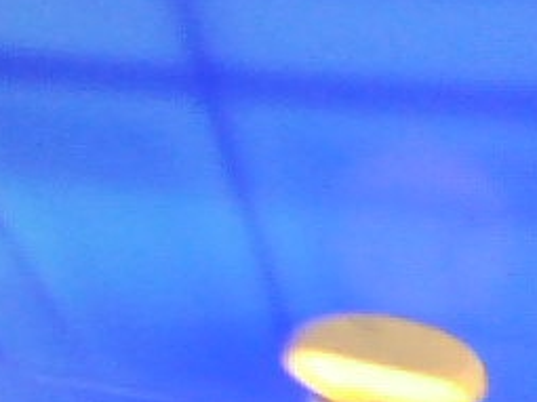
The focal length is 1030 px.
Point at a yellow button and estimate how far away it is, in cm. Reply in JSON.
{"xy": [394, 375], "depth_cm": 20.0}
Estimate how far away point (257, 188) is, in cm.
19.9
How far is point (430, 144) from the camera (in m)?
0.177
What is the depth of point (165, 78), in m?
0.183
